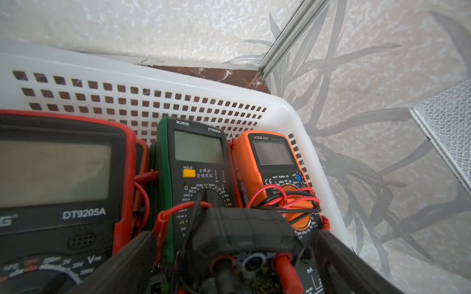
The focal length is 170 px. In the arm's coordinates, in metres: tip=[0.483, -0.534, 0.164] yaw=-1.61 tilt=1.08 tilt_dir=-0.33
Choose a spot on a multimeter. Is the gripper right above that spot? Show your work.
Multimeter: pixel (244, 226)
Where the gripper would land: (234, 239)
Error right in the image ≈ 0.001 m
Error up in the image ≈ 0.005 m
Image right, in the arm's axes = (cos(yaw), sin(yaw)) = (cos(-1.61), sin(-1.61)) = (-0.039, -0.999)
Image up, in the arm's axes = (-sin(yaw), cos(yaw)) = (0.999, -0.039)
Move = error right × image right + error up × image up = 0.001 × (-0.039, -0.999) + 0.005 × (0.999, -0.039) = (0.005, -0.001) m
Target = tip + move = (0.483, -0.534) + (0.005, -0.001) = (0.488, -0.535) m
Length of the move = √(0.005² + (-0.001)²) = 0.005 m
Lined up (within 0.02 m)? 0.005 < 0.02, so yes
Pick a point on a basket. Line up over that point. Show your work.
Basket: pixel (285, 112)
Where the gripper would land: (234, 239)
Error right in the image ≈ 0.111 m
Error up in the image ≈ 0.167 m
Image right, in the arm's axes = (cos(yaw), sin(yaw)) = (cos(-1.61), sin(-1.61)) = (-0.039, -0.999)
Image up, in the arm's axes = (-sin(yaw), cos(yaw)) = (0.999, -0.039)
Move = error right × image right + error up × image up = 0.111 × (-0.039, -0.999) + 0.167 × (0.999, -0.039) = (0.163, -0.117) m
Target = tip + move = (0.483, -0.534) + (0.163, -0.117) = (0.646, -0.651) m
Length of the move = √(0.163² + (-0.117)²) = 0.201 m
Lined up before the move (within 0.02 m)? 0.201 ≥ 0.02, so no
